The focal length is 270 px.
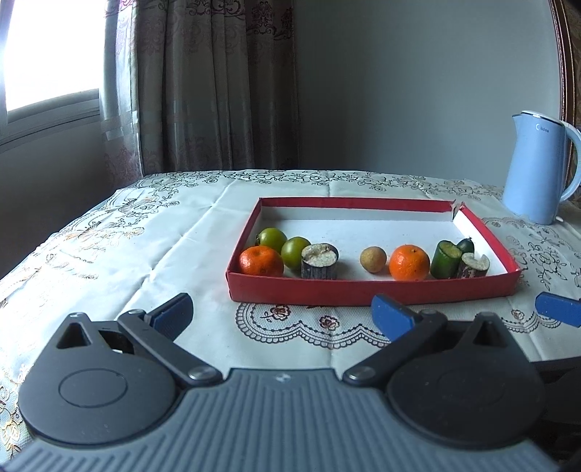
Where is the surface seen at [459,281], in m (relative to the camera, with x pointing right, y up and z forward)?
(0.163, -0.048, 0.208)

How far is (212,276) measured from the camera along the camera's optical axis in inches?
11.03

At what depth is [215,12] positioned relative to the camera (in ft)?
2.242

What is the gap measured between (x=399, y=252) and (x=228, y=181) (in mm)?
403

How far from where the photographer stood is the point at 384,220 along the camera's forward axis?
0.384 meters

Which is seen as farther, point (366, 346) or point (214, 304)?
point (214, 304)

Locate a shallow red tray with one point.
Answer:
(367, 294)

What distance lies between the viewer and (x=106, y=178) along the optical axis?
726 millimetres

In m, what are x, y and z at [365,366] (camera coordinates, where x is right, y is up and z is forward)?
(0.022, -0.036, 0.062)

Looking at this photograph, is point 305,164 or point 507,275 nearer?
point 507,275

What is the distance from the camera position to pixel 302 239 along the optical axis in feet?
0.931

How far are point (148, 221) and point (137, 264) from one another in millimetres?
126

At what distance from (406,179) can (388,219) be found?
26.4 centimetres

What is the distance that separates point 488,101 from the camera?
2.432 ft

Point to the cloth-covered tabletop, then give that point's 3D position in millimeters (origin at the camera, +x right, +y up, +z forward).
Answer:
[174,232], at (-157, -4, 371)

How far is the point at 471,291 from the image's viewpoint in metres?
0.213

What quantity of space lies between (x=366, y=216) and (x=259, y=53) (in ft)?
3.287

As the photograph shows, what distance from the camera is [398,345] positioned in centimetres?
7.1

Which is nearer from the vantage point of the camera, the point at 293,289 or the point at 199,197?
the point at 293,289
